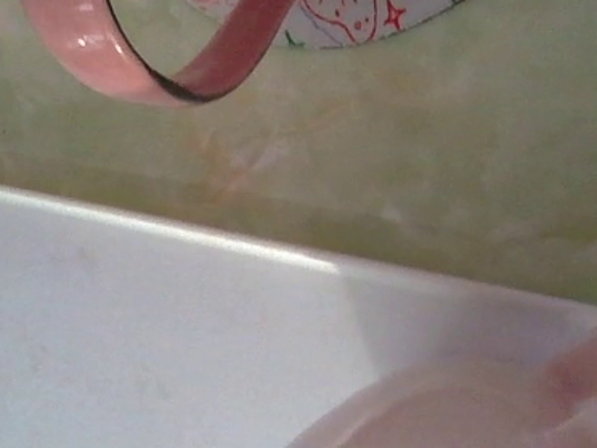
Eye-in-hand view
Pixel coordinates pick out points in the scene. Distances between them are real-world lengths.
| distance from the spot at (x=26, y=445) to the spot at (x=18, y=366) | 1.4 in. |
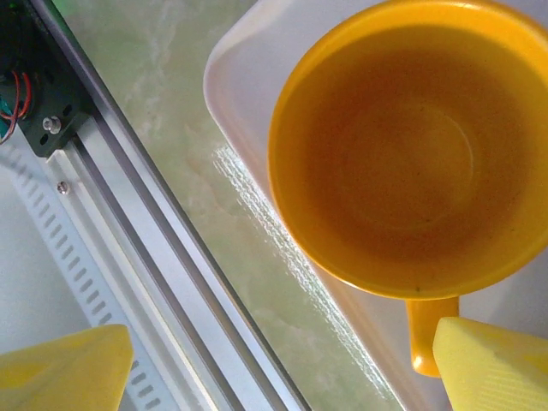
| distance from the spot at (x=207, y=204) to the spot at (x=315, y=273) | 3.4 in. |
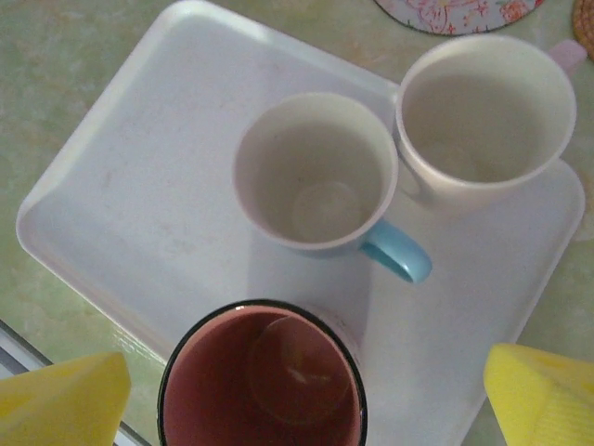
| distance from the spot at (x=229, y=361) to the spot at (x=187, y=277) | 3.4 in. |
